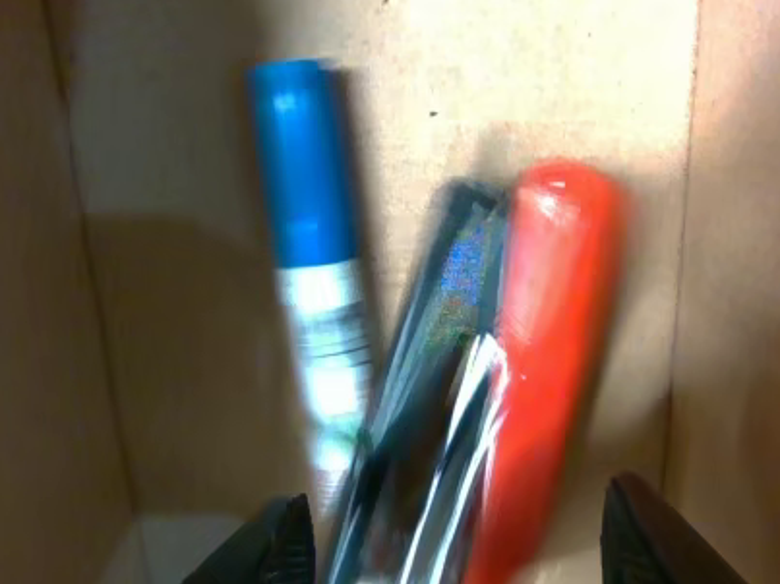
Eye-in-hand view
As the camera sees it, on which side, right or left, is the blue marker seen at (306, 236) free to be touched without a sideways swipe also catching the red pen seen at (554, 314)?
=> left
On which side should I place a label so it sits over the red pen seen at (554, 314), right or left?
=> right
